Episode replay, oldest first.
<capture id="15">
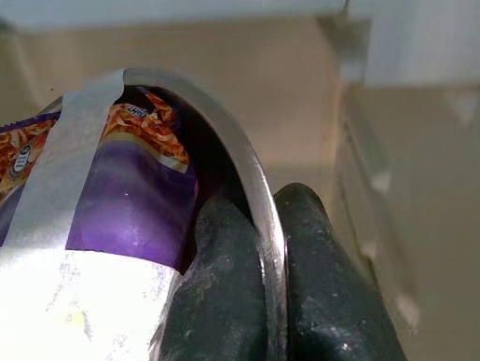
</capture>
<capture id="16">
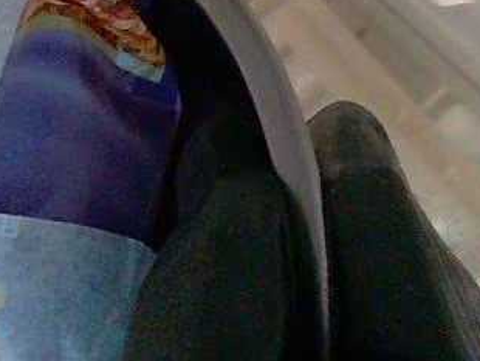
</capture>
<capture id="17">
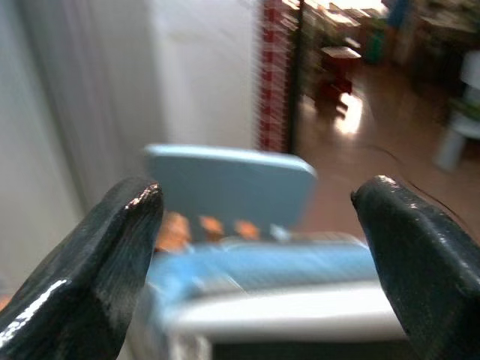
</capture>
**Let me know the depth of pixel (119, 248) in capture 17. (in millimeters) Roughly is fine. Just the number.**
68

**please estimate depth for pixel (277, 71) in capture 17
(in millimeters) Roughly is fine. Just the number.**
836

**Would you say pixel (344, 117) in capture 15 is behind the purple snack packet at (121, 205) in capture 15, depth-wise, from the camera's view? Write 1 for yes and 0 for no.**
1

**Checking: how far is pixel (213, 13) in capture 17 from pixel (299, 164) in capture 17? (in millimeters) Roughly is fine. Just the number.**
524

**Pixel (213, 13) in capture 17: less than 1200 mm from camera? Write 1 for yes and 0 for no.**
1

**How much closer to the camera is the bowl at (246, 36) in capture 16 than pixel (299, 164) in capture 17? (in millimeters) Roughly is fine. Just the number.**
499

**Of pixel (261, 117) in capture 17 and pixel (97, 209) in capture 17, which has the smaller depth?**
pixel (97, 209) in capture 17

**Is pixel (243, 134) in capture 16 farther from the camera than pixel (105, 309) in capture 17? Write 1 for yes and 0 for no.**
1

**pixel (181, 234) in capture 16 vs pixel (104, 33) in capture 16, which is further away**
pixel (104, 33) in capture 16

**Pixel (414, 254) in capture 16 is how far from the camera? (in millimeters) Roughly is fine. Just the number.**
64

